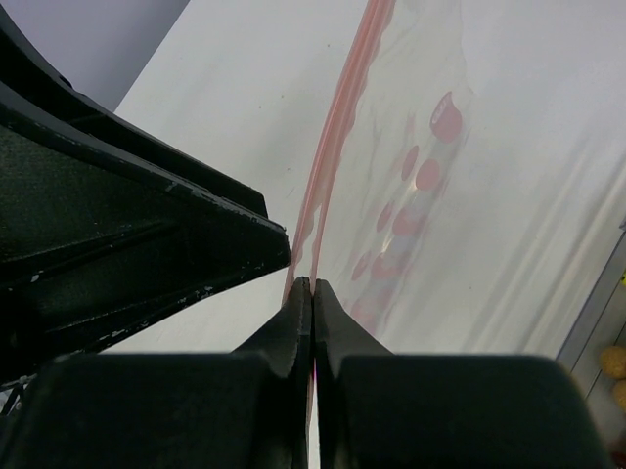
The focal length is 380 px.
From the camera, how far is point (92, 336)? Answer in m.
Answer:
Estimated at 0.10 m.
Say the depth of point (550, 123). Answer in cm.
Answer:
That's 40 cm.
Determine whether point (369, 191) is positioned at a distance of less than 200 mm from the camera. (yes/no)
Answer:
no
